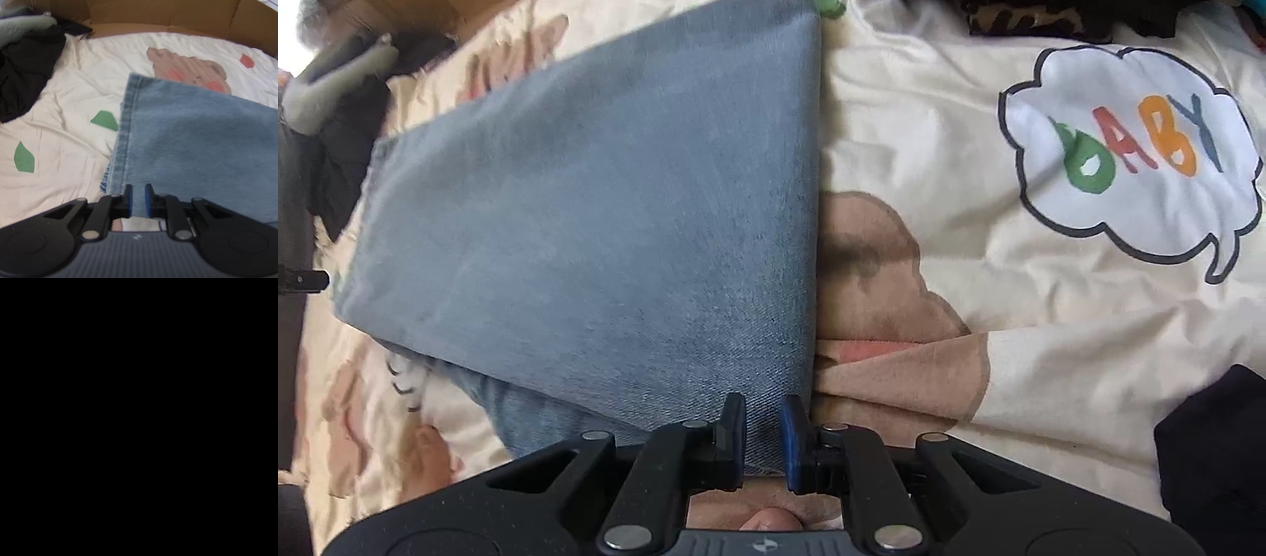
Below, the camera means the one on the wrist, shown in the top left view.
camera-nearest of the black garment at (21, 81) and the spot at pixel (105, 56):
the black garment at (21, 81)
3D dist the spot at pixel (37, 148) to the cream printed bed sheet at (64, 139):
6.2 cm
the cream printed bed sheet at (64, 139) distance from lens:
26.7 cm
